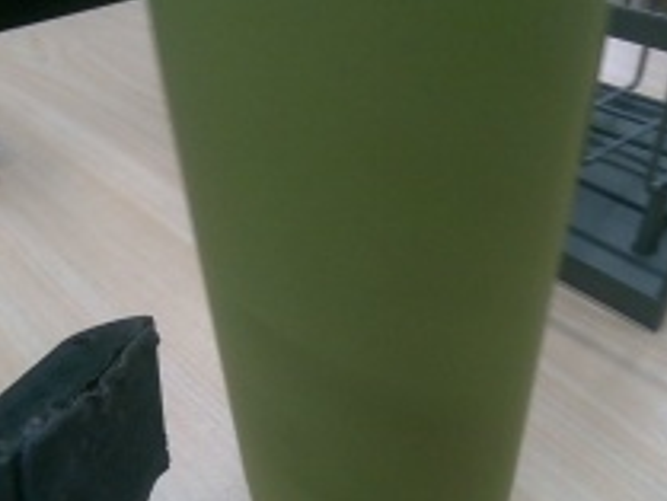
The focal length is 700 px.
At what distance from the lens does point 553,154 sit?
0.337 ft

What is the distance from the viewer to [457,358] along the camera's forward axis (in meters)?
0.118

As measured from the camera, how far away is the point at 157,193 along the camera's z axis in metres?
0.338

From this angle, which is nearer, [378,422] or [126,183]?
[378,422]

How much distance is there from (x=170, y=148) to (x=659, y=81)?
29.4 cm

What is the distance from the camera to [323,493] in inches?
5.55

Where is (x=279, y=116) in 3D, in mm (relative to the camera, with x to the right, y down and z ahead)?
(-7, -17, 93)

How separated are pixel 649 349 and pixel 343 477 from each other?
5.85 inches

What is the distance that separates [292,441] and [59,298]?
0.171 metres

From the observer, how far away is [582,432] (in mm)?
208

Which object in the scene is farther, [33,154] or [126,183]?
[33,154]

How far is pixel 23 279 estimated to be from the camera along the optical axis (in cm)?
28.6

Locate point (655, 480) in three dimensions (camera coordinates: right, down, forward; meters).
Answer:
(0.094, 0.067, 0.193)

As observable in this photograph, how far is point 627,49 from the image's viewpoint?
1.537ft

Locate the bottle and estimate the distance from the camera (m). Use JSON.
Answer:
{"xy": [374, 240], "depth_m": 0.101}

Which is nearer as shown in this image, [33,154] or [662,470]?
[662,470]

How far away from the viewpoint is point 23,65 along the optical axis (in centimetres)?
48.1

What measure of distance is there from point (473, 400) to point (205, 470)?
107mm
